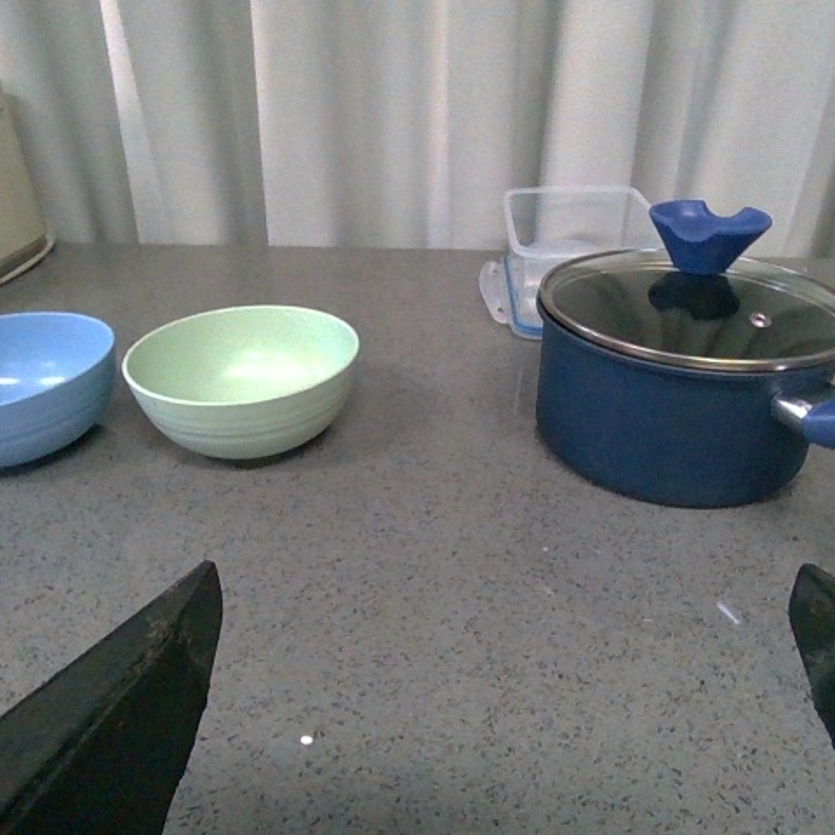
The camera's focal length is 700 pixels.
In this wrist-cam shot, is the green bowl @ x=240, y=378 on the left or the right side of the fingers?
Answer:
left
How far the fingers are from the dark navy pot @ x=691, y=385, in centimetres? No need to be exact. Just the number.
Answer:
25
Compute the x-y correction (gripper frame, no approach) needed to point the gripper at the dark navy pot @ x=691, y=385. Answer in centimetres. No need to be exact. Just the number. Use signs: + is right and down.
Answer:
(11, 8)
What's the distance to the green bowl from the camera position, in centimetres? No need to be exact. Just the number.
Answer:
46
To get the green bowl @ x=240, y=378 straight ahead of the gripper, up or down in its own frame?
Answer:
down
